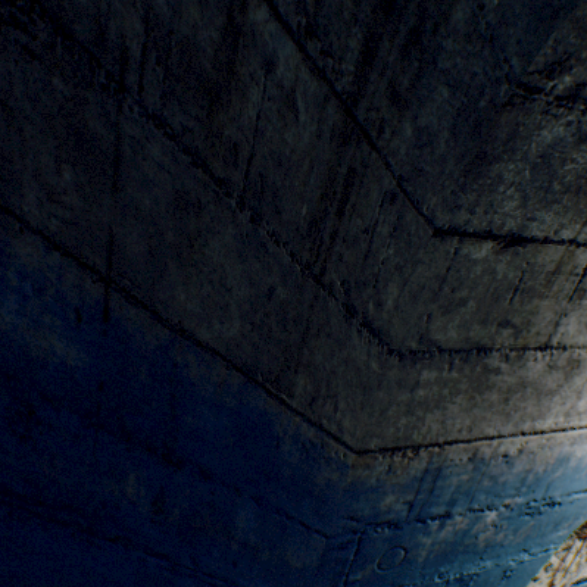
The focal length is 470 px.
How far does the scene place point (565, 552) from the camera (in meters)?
2.20

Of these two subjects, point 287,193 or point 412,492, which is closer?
point 287,193

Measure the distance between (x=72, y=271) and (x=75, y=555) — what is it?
0.75 meters

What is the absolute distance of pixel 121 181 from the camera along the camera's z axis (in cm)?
80

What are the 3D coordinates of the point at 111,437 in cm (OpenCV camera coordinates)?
(-40, 31, 103)

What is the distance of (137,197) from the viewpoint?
32.3 inches

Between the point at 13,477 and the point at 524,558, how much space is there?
2011 millimetres

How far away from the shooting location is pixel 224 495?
1.24 m

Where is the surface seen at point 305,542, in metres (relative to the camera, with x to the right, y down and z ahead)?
(0.03, 0.74, 1.46)

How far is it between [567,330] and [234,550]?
1171 millimetres

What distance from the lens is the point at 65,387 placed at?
0.93 meters

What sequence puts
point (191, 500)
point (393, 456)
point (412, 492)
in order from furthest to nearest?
1. point (412, 492)
2. point (393, 456)
3. point (191, 500)

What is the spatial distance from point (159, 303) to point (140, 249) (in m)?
0.12

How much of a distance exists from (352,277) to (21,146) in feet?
2.32

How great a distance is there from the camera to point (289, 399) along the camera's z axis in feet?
3.87

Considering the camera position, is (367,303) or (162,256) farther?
(367,303)

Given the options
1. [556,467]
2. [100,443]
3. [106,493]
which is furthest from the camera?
[556,467]

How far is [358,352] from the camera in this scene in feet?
3.93

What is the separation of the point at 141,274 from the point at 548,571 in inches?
90.6

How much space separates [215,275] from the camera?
95 cm

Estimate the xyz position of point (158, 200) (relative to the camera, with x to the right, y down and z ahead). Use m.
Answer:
(-0.25, -0.17, 0.84)

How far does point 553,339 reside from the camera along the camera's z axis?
4.86 ft

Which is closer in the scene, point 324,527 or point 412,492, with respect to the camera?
point 324,527
